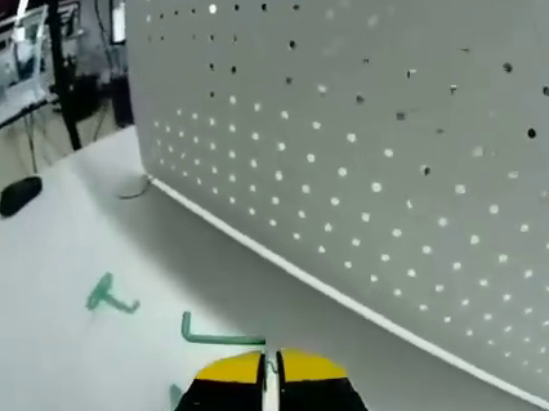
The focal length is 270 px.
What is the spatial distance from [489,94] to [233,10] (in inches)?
6.95

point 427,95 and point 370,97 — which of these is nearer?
point 427,95

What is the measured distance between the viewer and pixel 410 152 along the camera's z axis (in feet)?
0.479

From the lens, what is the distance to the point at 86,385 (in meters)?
0.149

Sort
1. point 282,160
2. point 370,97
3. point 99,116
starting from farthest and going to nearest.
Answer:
1. point 99,116
2. point 282,160
3. point 370,97

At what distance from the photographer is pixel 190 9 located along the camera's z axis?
185mm

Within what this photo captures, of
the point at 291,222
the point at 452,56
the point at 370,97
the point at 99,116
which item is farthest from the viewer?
the point at 99,116

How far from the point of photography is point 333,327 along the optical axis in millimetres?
224

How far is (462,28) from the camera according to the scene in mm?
92

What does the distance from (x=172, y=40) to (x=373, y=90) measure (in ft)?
0.640

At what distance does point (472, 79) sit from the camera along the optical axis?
0.336ft

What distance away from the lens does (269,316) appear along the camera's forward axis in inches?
9.03

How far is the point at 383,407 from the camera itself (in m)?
0.162

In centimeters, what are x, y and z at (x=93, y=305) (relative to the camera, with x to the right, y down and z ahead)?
(-17.3, 9.3, 20.5)

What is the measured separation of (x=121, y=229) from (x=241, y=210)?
15.7 cm

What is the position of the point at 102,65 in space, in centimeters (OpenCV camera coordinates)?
(-286.0, -242.8, 348.0)

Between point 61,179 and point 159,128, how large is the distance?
0.254 metres

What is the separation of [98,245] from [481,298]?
38.2 centimetres

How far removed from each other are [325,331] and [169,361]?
13.7 centimetres

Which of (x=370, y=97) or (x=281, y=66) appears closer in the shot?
(x=370, y=97)

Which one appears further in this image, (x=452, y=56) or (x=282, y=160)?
(x=282, y=160)

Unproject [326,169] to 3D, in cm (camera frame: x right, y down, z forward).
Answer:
(3.7, -2.6, 19.0)

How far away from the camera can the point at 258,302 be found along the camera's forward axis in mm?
241
